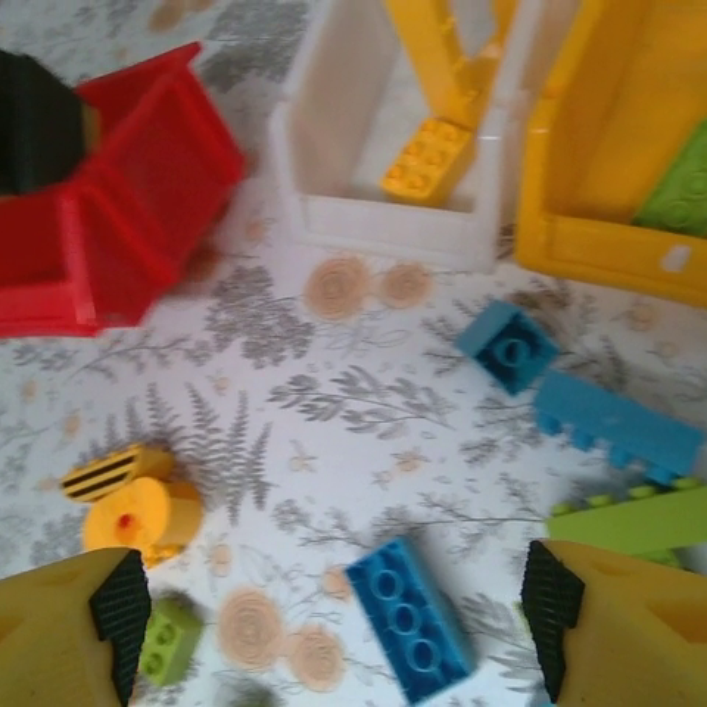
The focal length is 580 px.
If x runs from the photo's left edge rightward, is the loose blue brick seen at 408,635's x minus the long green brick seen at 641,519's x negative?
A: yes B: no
A
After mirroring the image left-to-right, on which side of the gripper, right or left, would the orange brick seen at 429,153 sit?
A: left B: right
A
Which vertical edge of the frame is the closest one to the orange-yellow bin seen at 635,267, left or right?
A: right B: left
A
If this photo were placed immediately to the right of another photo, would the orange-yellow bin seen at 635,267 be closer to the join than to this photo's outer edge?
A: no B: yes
A
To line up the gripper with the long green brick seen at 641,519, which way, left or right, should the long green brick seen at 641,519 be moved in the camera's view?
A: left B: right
A
